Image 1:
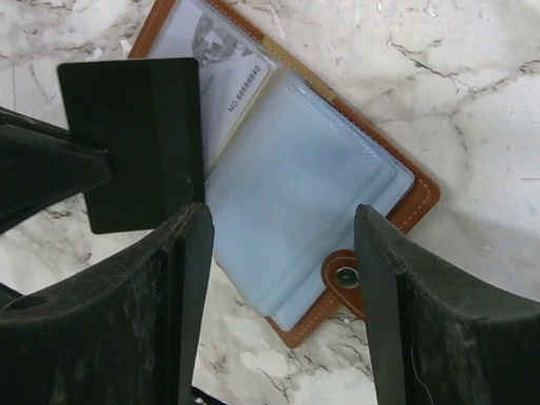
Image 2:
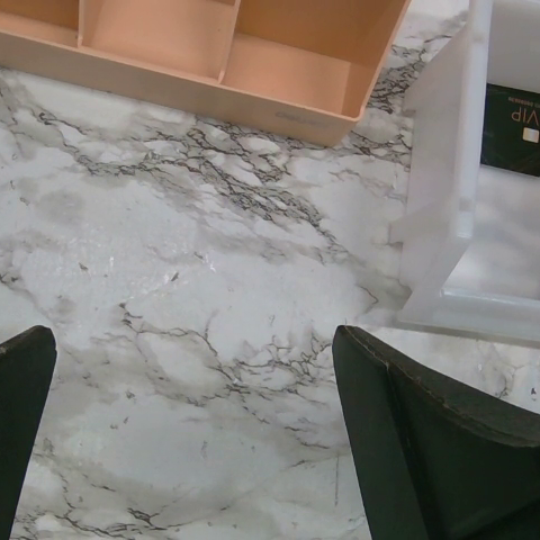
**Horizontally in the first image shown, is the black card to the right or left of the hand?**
left

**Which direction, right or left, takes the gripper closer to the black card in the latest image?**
right

